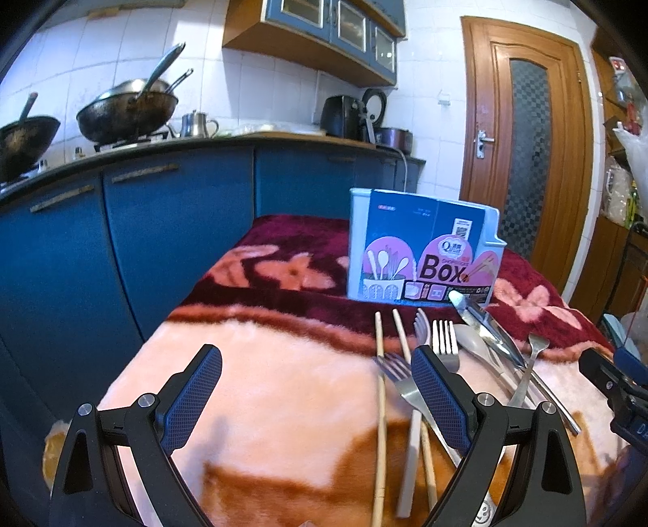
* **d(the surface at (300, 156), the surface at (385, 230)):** 573 millimetres
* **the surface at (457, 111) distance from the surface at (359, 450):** 1714 millimetres
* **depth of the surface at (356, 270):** 261 millimetres
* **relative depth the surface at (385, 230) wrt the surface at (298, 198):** -521 millimetres
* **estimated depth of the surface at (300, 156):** 692 millimetres
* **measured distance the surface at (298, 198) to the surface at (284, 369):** 657 millimetres
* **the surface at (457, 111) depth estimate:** 1112 millimetres
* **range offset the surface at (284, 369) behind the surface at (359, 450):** 57 millimetres
